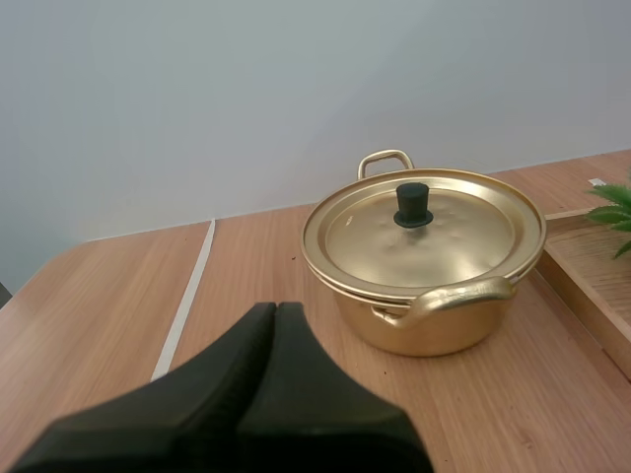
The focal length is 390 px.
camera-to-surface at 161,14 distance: 38.2 cm
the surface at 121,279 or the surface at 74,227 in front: The surface at 121,279
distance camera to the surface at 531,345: 26.4 cm
